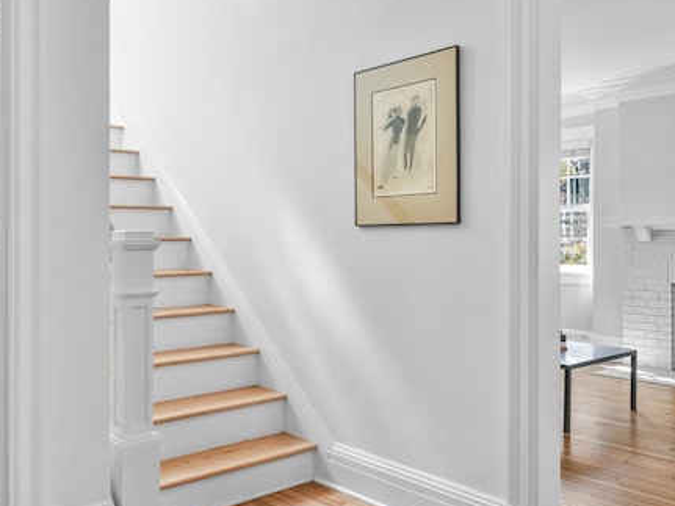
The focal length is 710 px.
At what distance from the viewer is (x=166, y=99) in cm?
433

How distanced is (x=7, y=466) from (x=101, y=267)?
28.9 inches

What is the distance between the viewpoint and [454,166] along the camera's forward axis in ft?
9.08

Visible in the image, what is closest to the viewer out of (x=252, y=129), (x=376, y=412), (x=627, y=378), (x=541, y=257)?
(x=541, y=257)

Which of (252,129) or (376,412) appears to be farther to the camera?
(252,129)

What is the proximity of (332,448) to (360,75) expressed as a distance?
1704mm

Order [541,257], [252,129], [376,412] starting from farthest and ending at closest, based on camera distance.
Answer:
[252,129]
[376,412]
[541,257]

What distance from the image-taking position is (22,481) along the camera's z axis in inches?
91.7

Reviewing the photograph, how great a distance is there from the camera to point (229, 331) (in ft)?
12.6

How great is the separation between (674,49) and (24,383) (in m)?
5.09

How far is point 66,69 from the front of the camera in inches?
94.7

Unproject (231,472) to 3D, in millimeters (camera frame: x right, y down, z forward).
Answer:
(-459, 940, 3048)

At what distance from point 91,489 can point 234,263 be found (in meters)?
1.61

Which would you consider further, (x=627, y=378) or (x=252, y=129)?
(x=627, y=378)

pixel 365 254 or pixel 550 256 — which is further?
pixel 365 254

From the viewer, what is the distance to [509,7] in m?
2.55

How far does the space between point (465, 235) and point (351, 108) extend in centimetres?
84

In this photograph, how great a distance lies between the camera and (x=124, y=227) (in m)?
4.13

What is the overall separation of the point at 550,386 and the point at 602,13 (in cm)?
296

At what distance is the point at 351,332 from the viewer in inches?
127

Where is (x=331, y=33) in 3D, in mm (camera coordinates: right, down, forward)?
(-31, -1013, 3267)

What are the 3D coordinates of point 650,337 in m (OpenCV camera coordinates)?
(2.80, 0.76, 6.61)

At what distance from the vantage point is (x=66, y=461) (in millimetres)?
2423
